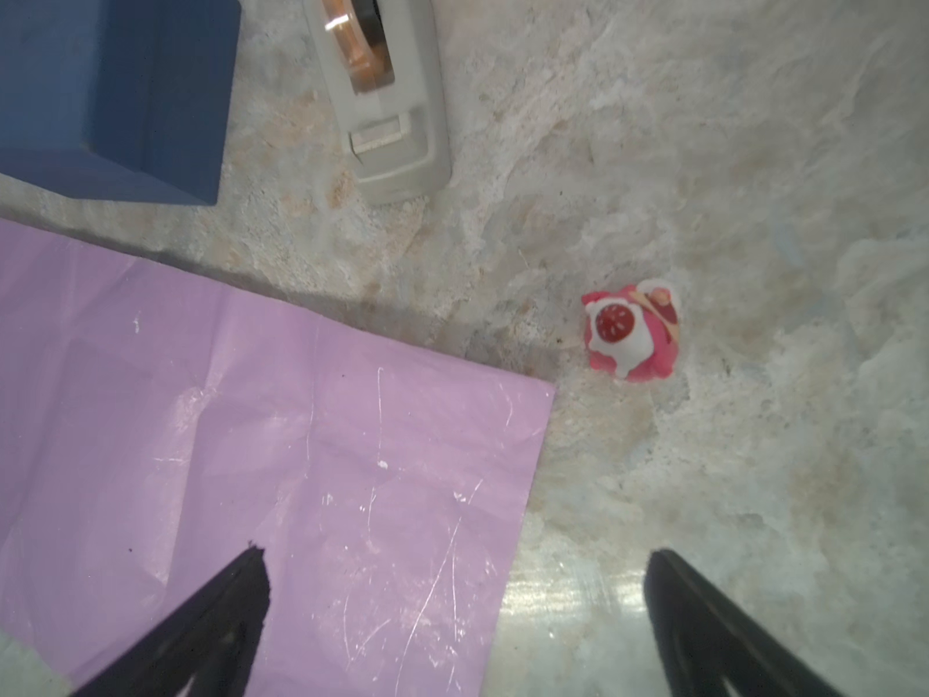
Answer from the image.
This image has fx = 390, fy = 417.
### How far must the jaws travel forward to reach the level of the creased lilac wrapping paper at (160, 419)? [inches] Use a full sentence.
The fingertips would draw level with the creased lilac wrapping paper at (160, 419) after a forward move of 5.9 in.

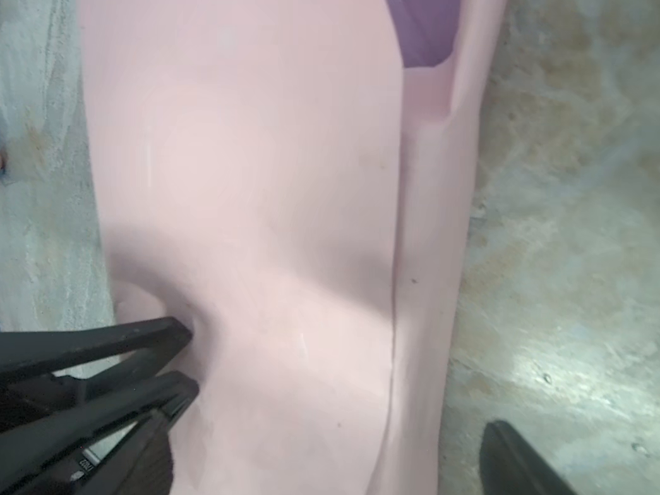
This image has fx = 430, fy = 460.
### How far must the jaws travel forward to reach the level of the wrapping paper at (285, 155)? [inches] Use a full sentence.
The fingertips would draw level with the wrapping paper at (285, 155) after a forward move of 2.0 in.

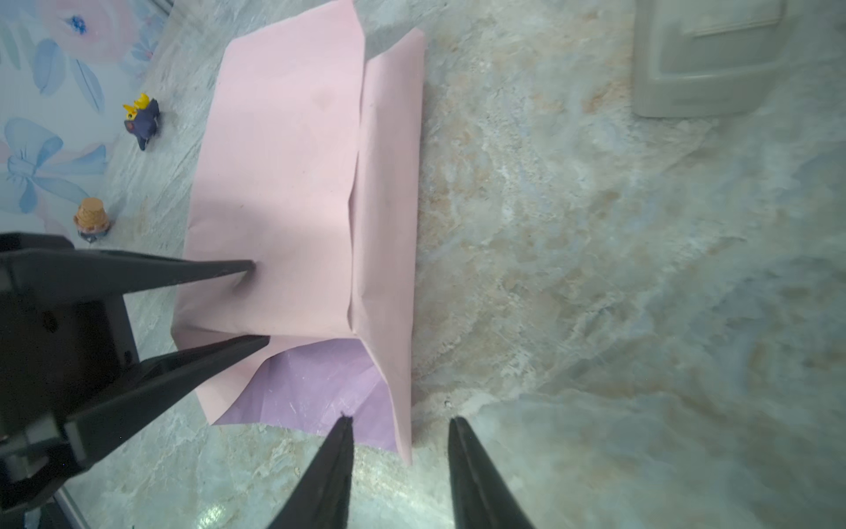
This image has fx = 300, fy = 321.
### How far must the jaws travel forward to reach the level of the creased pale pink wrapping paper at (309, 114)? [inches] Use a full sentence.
The fingertips would draw level with the creased pale pink wrapping paper at (309, 114) after a forward move of 5.3 in.

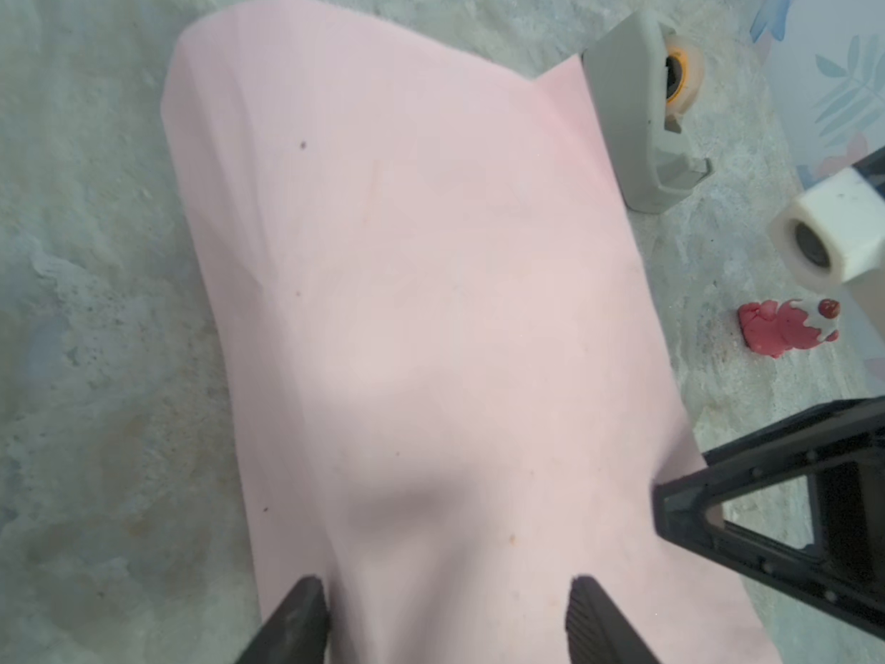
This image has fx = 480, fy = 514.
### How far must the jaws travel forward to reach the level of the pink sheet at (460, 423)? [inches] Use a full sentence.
The fingertips would draw level with the pink sheet at (460, 423) after a forward move of 1.3 in.

